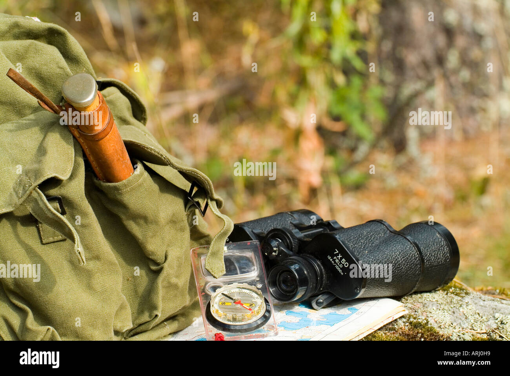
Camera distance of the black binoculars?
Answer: ~24.5 in
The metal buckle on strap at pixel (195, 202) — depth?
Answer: ~24.0 in
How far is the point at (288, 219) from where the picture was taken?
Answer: ~27.7 in
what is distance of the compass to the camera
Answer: ~23.4 in
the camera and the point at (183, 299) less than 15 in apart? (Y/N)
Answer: N
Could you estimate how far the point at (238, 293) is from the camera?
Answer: ~23.9 in
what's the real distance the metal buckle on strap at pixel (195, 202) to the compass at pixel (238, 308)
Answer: ~3.5 in
